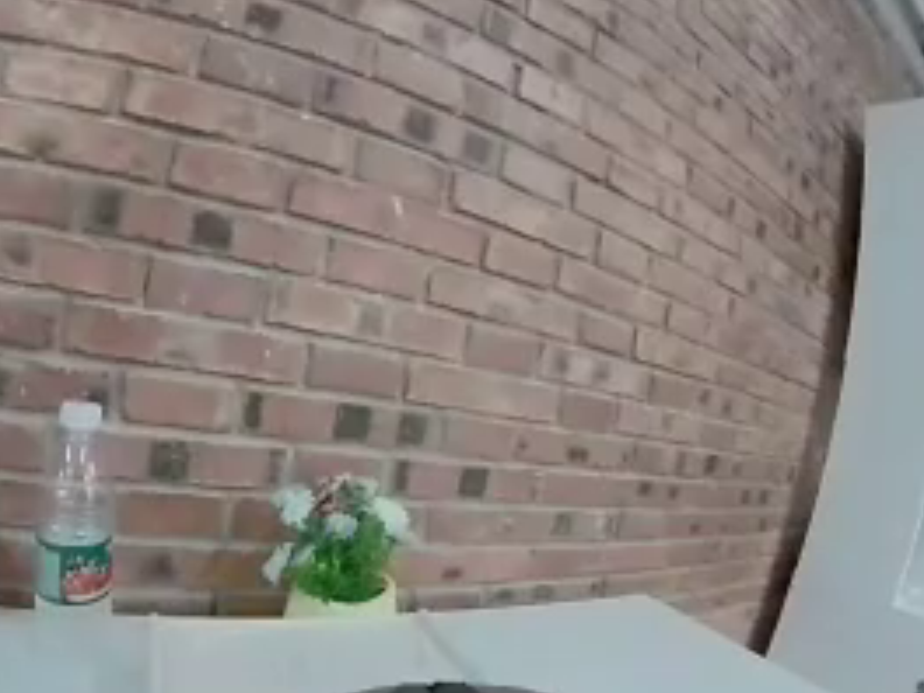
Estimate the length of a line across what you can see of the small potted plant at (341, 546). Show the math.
Real span: about 11.0 cm
Edges: (278, 546), (397, 546)
Span in the image = 397 - 278 = 119 px
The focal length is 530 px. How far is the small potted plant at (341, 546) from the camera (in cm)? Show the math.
Depth = focal length * real span / span in the image = 530 * 11.0 / 119 = 49.0 cm
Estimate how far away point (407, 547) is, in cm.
64.2
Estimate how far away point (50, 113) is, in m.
0.398
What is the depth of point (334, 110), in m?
0.518
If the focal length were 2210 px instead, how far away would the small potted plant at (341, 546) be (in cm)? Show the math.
Depth = focal length * real span / span in the image = 2210 * 11.0 / 119 = 204.3 cm
